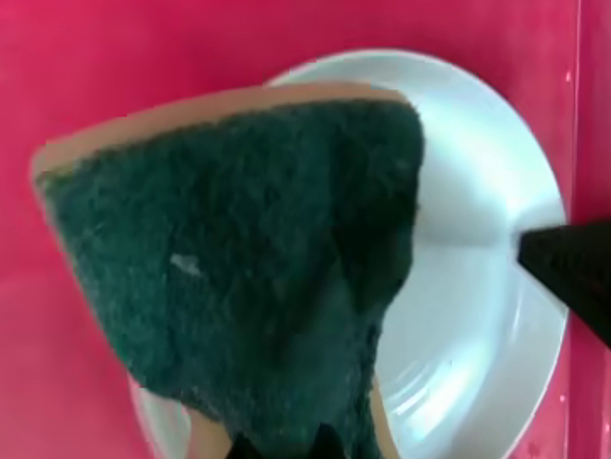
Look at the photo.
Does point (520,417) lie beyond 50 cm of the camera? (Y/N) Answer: N
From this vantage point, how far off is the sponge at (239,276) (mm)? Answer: 84 mm
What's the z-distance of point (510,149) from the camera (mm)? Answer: 228 mm
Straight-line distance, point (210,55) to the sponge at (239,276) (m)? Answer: 0.12 m
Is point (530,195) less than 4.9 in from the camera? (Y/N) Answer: N
